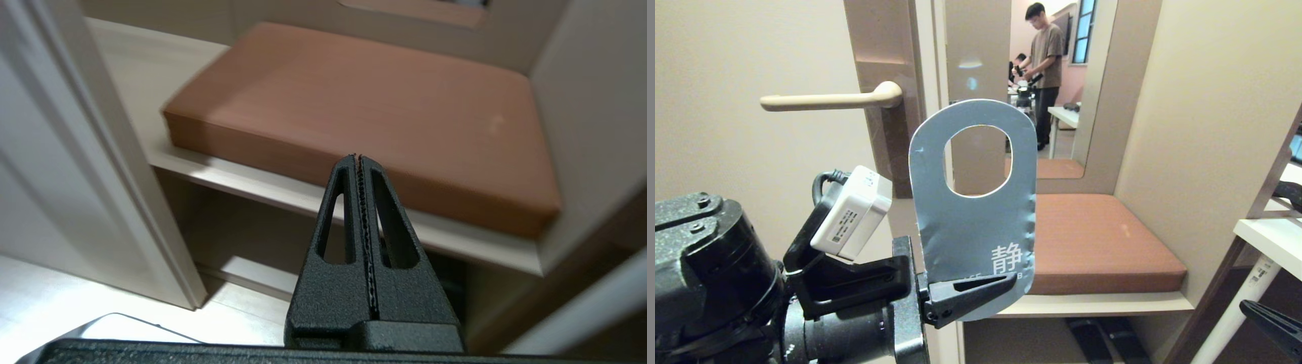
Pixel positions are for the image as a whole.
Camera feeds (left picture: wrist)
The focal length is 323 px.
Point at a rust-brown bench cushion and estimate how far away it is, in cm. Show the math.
Position in the image: (364, 106)
Edges: (200, 73), (550, 163)
Size in the image = sqrt((550 - 200)**2 + (163 - 73)**2) = 361 px
True size ~ 64.3 cm
Depth = focal length * true size / size in the image = 323 * 64.3 / 361 = 57.5 cm
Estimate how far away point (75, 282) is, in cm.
82.3
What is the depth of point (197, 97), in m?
0.567
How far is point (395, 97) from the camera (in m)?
0.610
